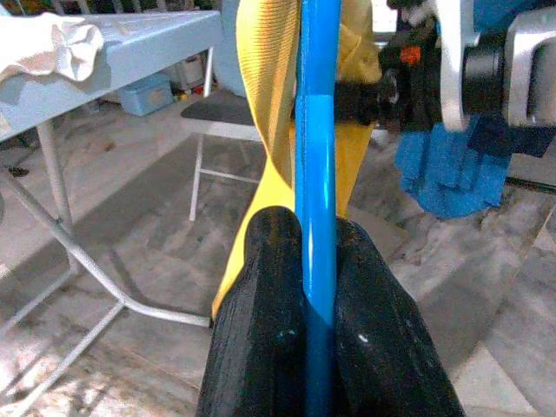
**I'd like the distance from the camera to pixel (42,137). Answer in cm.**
Looks like 59.7 cm.

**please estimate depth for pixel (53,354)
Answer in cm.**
Approximately 84.0 cm.

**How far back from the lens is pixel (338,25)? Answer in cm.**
Estimated at 8.1 cm.

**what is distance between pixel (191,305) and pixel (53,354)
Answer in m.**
approx 0.338 m

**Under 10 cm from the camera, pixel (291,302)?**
Yes.

